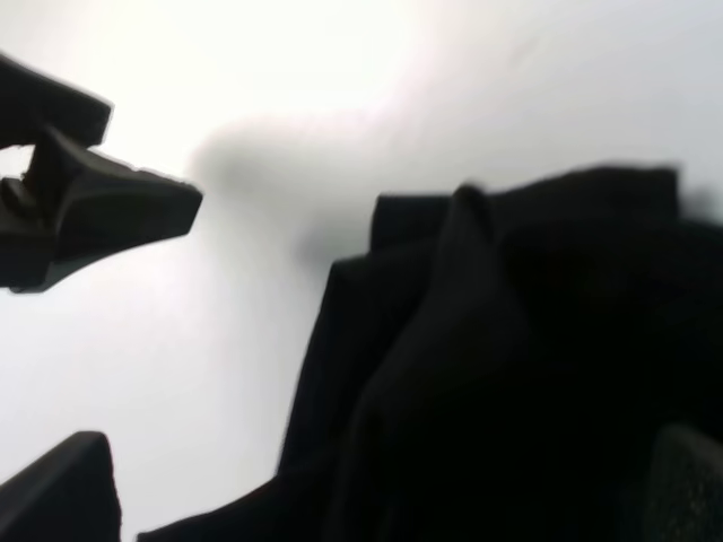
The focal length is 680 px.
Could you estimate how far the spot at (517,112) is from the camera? 0.228 m
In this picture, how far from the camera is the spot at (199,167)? 0.342 m
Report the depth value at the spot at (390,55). 0.267 m
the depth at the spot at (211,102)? 0.340 m
